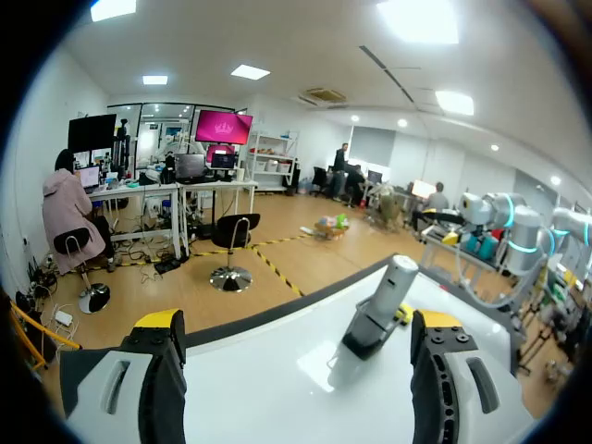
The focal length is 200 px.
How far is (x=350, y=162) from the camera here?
5.556m

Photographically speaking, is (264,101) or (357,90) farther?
(264,101)

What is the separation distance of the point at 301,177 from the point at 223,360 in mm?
5448

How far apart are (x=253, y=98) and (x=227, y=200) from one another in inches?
106.33

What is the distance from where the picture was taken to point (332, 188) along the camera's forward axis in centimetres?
520.7

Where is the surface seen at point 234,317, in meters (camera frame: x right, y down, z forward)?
(-0.469, 0.627, 1.231)

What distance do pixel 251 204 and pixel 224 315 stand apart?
1184 millimetres

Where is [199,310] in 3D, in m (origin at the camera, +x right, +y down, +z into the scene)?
(-0.735, 0.588, 1.197)

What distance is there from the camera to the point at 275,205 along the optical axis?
3995 mm

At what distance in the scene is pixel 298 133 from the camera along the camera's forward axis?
15.647ft

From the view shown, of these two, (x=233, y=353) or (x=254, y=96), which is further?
(x=254, y=96)

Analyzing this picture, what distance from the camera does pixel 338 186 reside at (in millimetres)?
5114

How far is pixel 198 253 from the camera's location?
1.861m

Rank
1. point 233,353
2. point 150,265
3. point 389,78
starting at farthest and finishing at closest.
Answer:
1. point 389,78
2. point 150,265
3. point 233,353

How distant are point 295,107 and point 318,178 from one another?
2.136 m

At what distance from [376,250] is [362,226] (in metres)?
1.046

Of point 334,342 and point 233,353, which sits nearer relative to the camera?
point 233,353

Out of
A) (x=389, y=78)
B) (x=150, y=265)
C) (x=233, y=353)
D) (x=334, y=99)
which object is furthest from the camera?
(x=334, y=99)

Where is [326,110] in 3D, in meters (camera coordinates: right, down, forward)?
(0.672, -3.158, 4.498)

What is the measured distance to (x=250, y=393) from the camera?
0.675 ft

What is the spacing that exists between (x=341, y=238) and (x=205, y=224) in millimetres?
2021

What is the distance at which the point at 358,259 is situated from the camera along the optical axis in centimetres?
239.1

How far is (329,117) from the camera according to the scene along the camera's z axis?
16.559ft
